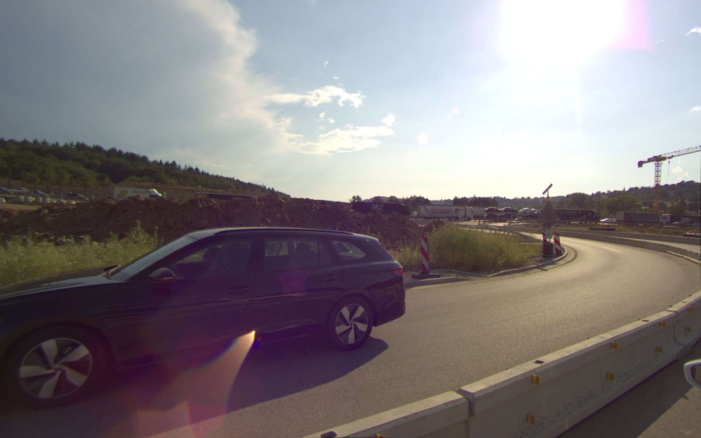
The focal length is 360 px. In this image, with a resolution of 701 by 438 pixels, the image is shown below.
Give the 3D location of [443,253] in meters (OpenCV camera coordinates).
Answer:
(3.29, 1.10, 13.09)

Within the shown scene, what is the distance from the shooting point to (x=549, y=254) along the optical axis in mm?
18021

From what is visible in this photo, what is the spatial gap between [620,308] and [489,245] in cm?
727

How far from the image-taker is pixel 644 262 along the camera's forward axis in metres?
15.2

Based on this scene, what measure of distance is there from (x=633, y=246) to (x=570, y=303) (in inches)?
862

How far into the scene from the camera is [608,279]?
404 inches

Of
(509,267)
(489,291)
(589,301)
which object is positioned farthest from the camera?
(509,267)

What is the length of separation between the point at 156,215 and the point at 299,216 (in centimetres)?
665

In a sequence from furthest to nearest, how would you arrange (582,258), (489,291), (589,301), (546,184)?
(546,184) > (582,258) > (489,291) > (589,301)

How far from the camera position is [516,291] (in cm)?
851

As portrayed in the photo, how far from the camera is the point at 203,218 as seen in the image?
16788mm

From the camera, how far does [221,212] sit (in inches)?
685

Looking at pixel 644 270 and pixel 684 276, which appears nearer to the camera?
pixel 684 276

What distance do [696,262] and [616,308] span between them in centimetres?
1328

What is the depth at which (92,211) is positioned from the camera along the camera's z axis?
16.9 meters

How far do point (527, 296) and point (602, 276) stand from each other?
16.0 ft

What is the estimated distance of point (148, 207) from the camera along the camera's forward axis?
55.6 feet

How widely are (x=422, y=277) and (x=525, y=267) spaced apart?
5.15 m

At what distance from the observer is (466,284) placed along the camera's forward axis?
31.1 feet

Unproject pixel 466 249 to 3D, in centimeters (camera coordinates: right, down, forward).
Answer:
(412, 97, 1312)

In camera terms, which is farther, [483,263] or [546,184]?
[546,184]

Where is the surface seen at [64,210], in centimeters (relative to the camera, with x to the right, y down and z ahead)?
(-1352, -50, 1684)
